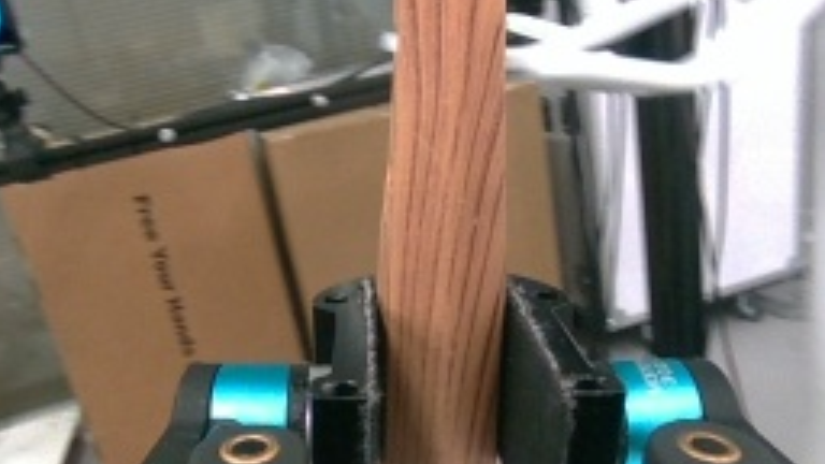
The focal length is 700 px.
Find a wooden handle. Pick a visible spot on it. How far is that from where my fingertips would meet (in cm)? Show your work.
Where the fingertips would meet: pixel (420, 351), depth: about 11.2 cm
Wooden handle: pixel (443, 256), depth: about 9.1 cm
Ahead = object depth - fingertip depth = 9.1 - 11.2 = -2.1 cm
Right of the fingertips: about 0.1 cm
Down from the fingertips: about -1.4 cm
Straight-line distance = sqrt(ahead^2 + right^2 + down^2) = sqrt((-2.1)^2 + 0.1^2 + (-1.4)^2) = 2.5 cm
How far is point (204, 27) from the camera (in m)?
2.286
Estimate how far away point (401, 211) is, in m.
0.092
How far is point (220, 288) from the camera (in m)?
1.915
